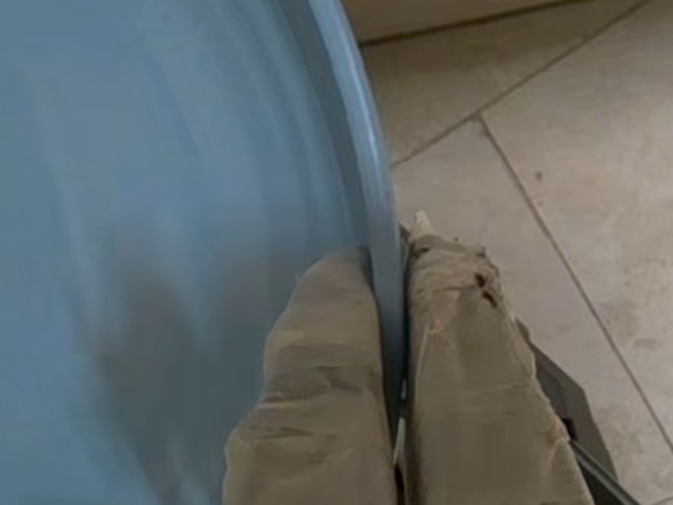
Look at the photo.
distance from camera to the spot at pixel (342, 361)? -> 0.110 m
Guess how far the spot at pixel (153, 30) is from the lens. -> 0.160 m
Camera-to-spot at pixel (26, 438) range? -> 0.184 m
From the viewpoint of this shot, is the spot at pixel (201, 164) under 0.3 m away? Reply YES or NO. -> YES
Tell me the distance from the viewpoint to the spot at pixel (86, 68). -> 0.166 m
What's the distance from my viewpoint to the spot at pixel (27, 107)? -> 0.172 m
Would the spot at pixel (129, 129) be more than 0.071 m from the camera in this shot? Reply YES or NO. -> YES
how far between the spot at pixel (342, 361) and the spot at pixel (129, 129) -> 0.074 m
